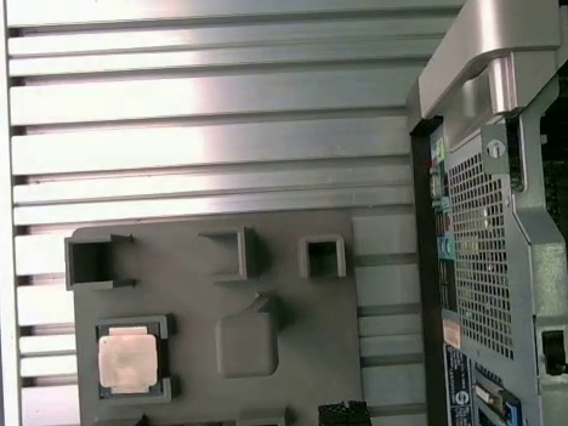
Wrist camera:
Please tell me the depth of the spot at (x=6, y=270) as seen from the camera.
The spot at (x=6, y=270) sits about 15.4 in away.
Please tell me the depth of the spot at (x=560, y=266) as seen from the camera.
The spot at (x=560, y=266) sits about 8.1 in away.
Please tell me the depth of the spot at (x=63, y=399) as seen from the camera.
The spot at (x=63, y=399) sits about 15.0 in away.
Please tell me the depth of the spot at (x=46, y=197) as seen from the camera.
The spot at (x=46, y=197) sits about 15.6 in away.
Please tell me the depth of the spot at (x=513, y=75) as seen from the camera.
The spot at (x=513, y=75) sits about 8.5 in away.
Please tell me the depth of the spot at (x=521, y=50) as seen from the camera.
The spot at (x=521, y=50) sits about 8.5 in away.
